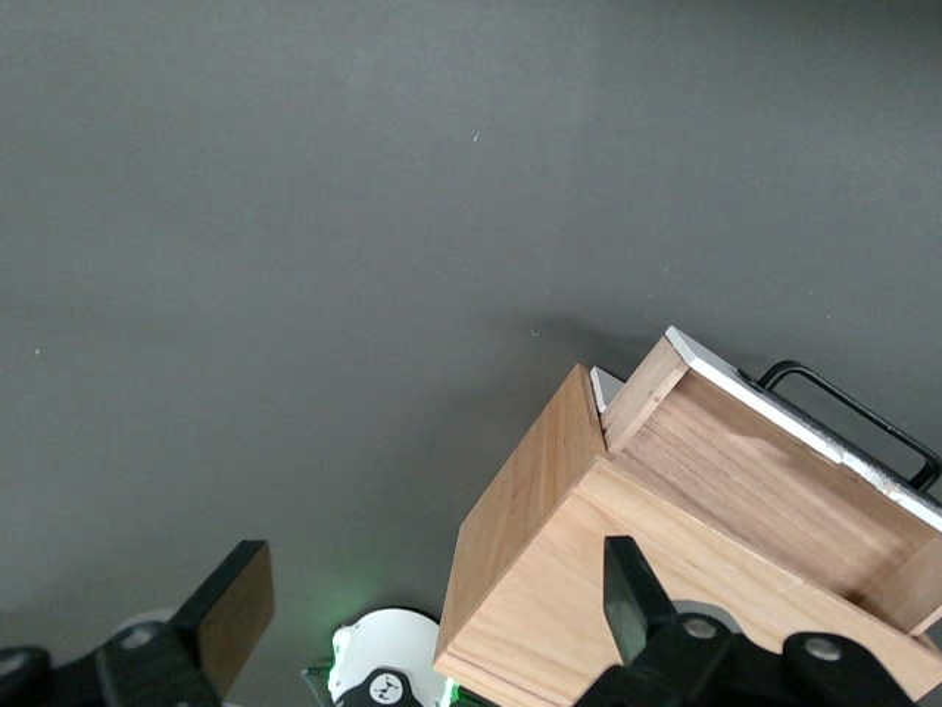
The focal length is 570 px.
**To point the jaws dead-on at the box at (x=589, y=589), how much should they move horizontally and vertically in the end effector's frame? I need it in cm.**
right 10.1 / down 14.6

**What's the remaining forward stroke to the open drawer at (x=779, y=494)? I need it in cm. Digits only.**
32.5

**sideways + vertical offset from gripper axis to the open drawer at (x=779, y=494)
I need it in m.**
right 0.275 / down 0.084

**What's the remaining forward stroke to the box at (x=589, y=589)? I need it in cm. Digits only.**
27.8

